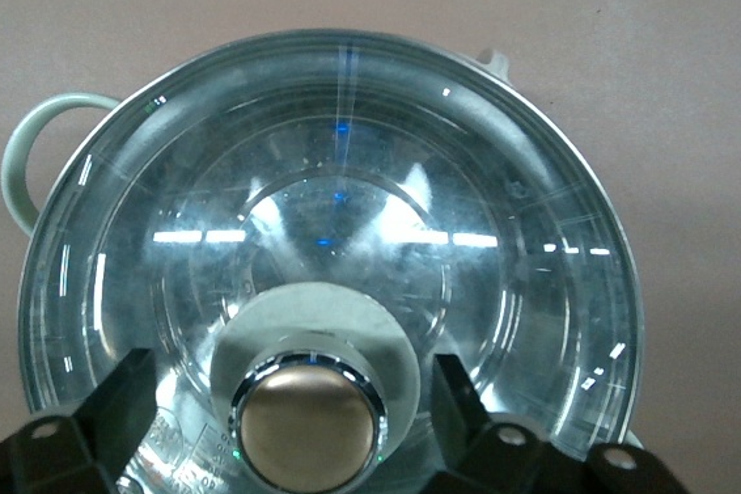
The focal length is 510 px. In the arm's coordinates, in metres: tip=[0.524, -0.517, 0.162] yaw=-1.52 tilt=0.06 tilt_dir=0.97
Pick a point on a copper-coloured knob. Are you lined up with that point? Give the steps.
Copper-coloured knob: at (305, 429)
Where the gripper would land: (294, 383)
Gap right in the image ≈ 0.006 m
Gap up in the image ≈ 0.000 m
Image right, in the arm's axes = (cos(yaw), sin(yaw)) = (cos(-1.52), sin(-1.52)) = (0.051, -0.999)
Image up, in the arm's axes = (-sin(yaw), cos(yaw)) = (0.999, 0.051)
Move = gap right · image right + gap up · image up = 0.006 · (0.051, -0.999) + 0.000 · (0.999, 0.051) = (0.000, -0.006) m
Goal = tip + move = (0.524, -0.517) + (0.000, -0.006) = (0.524, -0.523) m
Length of the move = √(0.000² + (-0.006)²) = 0.006 m
Lined up (within 0.02 m)? 0.006 < 0.02, so yes
